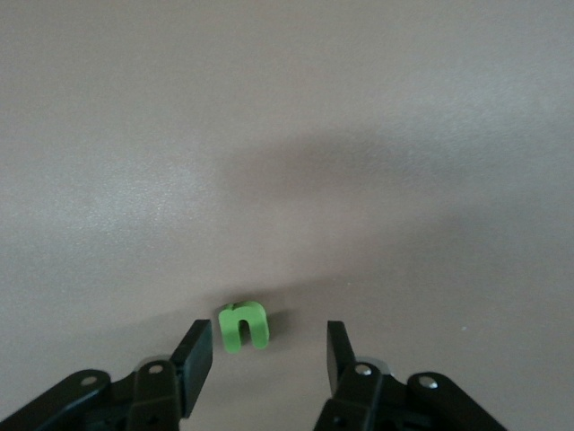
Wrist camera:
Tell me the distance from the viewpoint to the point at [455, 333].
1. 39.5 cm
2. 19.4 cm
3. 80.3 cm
2. 19.4 cm
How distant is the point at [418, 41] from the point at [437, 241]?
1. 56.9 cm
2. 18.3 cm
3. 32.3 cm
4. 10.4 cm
4. 10.4 cm
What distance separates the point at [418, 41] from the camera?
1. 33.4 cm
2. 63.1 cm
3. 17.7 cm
3. 17.7 cm
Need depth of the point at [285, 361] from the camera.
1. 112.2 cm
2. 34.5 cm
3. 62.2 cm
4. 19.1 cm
4. 19.1 cm
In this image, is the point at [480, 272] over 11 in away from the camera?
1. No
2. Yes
1. No
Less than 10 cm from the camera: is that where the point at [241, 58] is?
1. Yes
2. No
2. No
